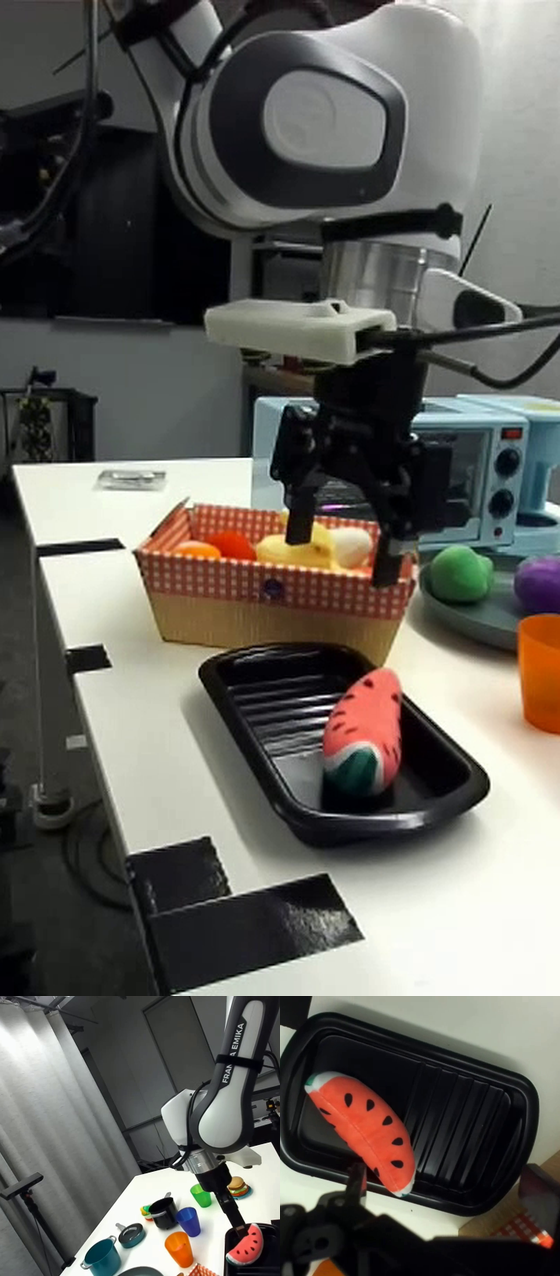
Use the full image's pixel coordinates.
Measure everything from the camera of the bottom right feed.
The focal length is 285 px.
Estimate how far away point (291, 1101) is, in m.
0.27
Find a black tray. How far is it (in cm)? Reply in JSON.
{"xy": [369, 1054], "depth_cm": 28.1}
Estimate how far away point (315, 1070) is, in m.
0.28
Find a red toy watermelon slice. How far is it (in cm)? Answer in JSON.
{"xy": [369, 1128], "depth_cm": 25.5}
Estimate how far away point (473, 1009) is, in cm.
27.8
